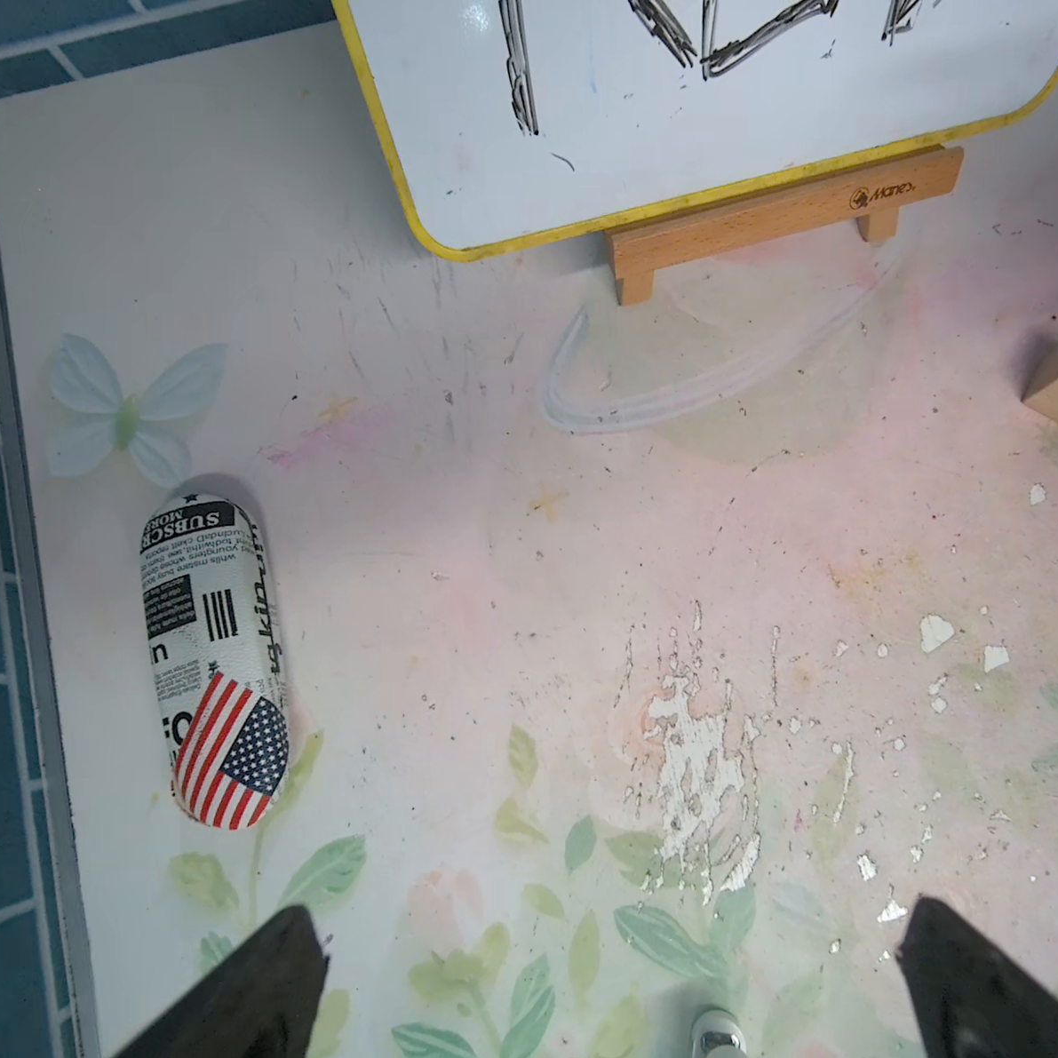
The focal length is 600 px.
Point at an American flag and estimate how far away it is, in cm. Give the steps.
Position in the image: (234, 749)
Opposite edges: (186, 737), (281, 778)
Apparent size = √((281 - 186)² + (778 - 737)²) = 103 px
True size ≈ 5.0 cm
Distance from the camera = focal length × true size / apparent size = 600 × 5.0 / 103 = 29.1 cm
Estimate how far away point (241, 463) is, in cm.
34.7
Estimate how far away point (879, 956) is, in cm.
31.1
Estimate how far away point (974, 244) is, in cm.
36.6
